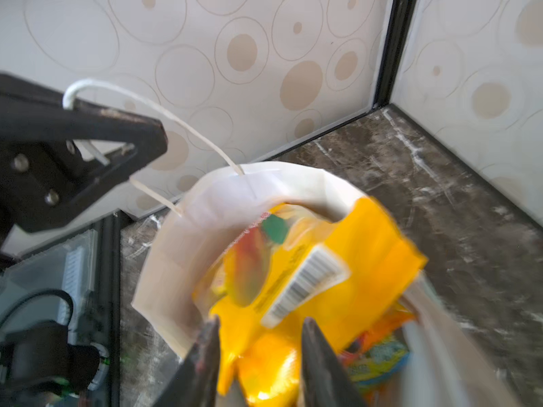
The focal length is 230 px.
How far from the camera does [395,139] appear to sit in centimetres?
52.0

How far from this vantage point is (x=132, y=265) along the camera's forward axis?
47.7 cm

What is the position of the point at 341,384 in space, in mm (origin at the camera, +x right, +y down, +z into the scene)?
(19, 46, 63)

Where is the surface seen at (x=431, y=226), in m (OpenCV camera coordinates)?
(0.277, 0.037, 0.412)

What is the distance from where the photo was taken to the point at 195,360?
6.9 centimetres

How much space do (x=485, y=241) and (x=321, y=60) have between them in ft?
1.419

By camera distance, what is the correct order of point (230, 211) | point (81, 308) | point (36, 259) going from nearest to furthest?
point (230, 211) < point (81, 308) < point (36, 259)

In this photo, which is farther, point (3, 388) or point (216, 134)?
point (216, 134)

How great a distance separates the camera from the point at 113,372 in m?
0.370

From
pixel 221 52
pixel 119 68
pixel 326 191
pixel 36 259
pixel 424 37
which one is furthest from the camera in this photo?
pixel 36 259

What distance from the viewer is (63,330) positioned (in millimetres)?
310

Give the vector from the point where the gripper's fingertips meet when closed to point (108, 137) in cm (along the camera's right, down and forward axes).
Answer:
(-7.7, -8.1, 1.6)

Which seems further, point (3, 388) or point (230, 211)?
point (3, 388)

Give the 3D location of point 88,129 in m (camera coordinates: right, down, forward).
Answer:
(-0.088, -0.033, 0.104)

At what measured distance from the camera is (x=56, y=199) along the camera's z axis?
11.4cm

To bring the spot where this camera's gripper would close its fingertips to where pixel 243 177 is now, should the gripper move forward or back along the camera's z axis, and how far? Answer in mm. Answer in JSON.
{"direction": "forward", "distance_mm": 96}

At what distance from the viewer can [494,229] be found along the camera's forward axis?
15.40 inches

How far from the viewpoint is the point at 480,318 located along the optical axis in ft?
1.104

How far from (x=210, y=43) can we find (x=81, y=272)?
517mm

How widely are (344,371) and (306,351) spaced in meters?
0.016

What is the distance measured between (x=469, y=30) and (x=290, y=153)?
1.184 ft

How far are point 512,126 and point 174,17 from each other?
56.4 centimetres

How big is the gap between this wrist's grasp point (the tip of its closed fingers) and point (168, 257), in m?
0.120

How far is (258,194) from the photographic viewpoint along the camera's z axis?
0.202m

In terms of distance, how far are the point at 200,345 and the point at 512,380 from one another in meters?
0.426

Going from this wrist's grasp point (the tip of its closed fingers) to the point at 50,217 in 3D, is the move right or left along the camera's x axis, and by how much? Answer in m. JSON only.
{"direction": "left", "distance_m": 0.113}

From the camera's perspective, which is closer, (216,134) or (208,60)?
(208,60)
